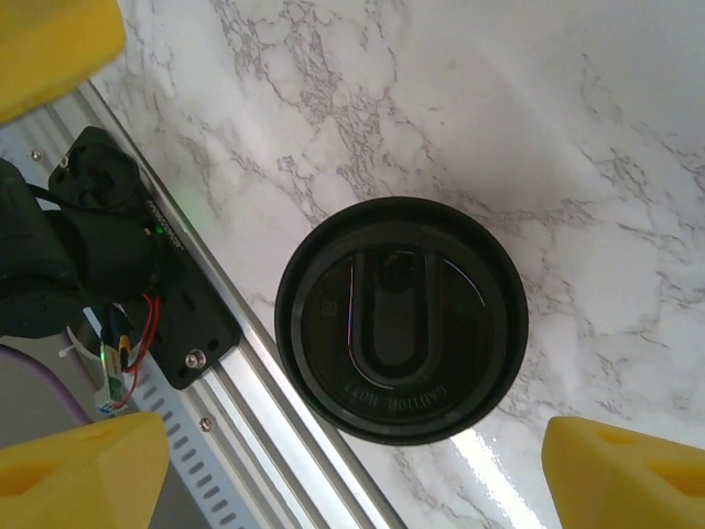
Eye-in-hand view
> What's the depth to the surface at [702, 147]?
A: 0.09 meters
B: 0.40 meters
C: 0.19 meters
D: 0.82 meters
C
> What's the straight distance from the surface at [223, 342] over to the surface at [360, 90]?
A: 0.38 meters
B: 0.79 meters
C: 0.18 meters
C
> Depth check: which is nearer the camera, the surface at [685, 498] or the surface at [223, 342]?
A: the surface at [223, 342]
B: the surface at [685, 498]
B
> Compare the depth of the surface at [148, 138] and the surface at [360, 90]; which is closer to the camera?
A: the surface at [148, 138]
B: the surface at [360, 90]
B
> Estimate how far the surface at [476, 447] lies from the surface at [685, 498] in the physical scene.
A: 0.20 meters
B: 0.89 meters
C: 0.42 meters
A
> Q: distance between the surface at [702, 147] and the surface at [148, 138]?
A: 0.15 meters
B: 0.03 meters
C: 0.07 meters
D: 0.33 meters
D
> If I'm looking through this camera, how far away is the surface at [506, 130]?
A: 0.22 meters
B: 0.11 meters
C: 0.05 meters
A
